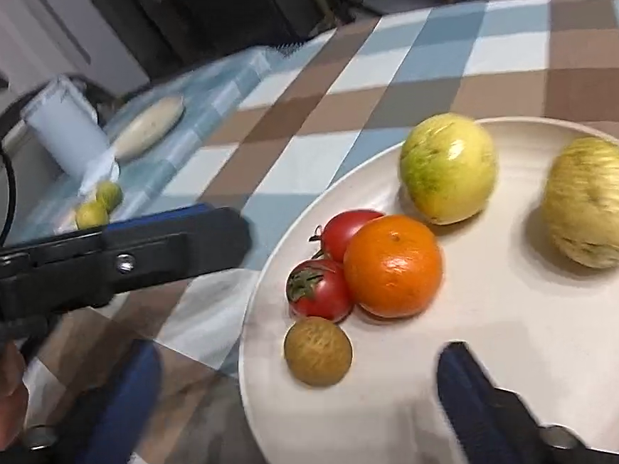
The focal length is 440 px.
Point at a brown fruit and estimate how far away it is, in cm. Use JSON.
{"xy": [315, 348], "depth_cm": 16.4}
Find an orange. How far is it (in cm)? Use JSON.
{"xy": [394, 264], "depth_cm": 16.4}
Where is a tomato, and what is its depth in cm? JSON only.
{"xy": [315, 287], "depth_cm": 17.8}
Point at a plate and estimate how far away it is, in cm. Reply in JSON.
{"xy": [604, 354], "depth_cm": 12.5}
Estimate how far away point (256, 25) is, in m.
1.929
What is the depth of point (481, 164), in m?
0.173
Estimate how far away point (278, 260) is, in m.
0.215
